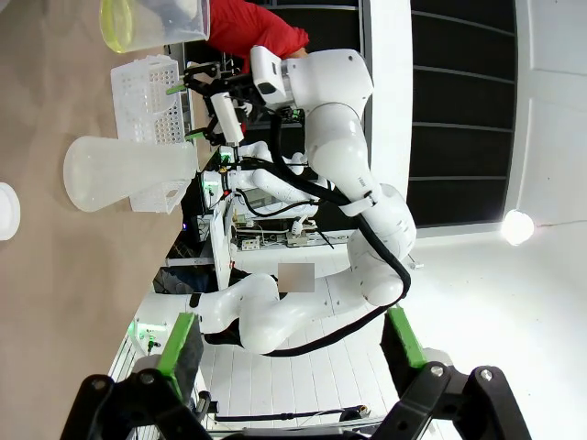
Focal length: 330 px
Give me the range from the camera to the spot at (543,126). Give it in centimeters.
365.2 cm
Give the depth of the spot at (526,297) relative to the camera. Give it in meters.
3.317 m
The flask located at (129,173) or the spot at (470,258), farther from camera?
the spot at (470,258)
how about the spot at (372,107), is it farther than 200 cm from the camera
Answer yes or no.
yes
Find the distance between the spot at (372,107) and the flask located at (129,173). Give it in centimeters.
435.9 cm
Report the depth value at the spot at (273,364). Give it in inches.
119.4 in
